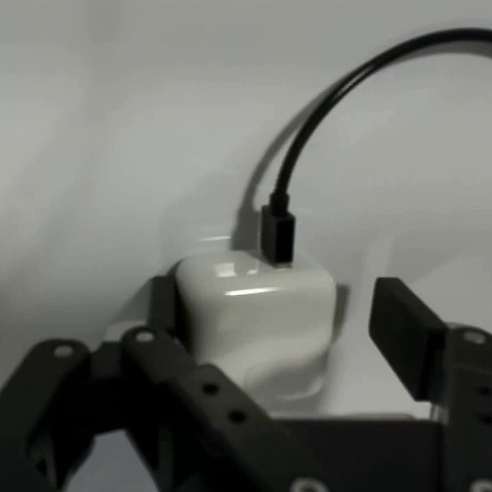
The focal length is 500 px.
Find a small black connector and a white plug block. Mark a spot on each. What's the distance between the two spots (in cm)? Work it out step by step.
Small black connector: at (277, 219), depth ≈ 13.5 cm
White plug block: at (258, 306), depth ≈ 13.3 cm
Difference across the image ≈ 2.4 cm
Depth difference = 13.5 − 13.3 = 0.2 cm
Distance = √(difference across the image² + depth difference²) = √(2.4² + 0.2²) = 2.4 cm
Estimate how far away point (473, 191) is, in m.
0.180
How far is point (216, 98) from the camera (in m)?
0.147
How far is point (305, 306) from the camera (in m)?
0.136
